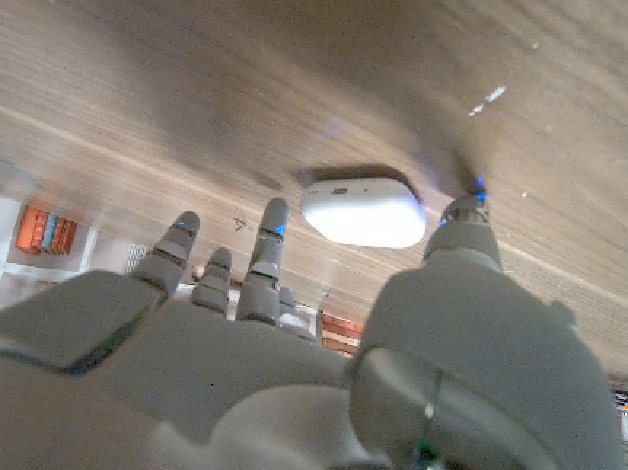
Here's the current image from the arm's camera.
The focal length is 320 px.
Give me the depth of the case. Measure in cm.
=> Somewhere near 14.9 cm.
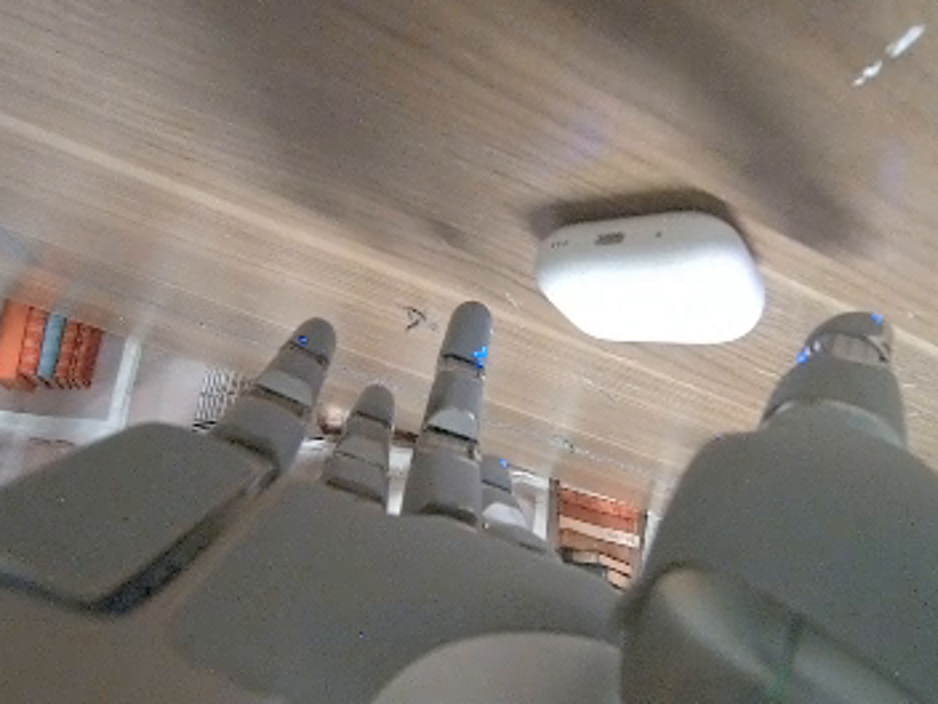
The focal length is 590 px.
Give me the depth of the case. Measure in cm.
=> Somewhere near 15.1 cm.
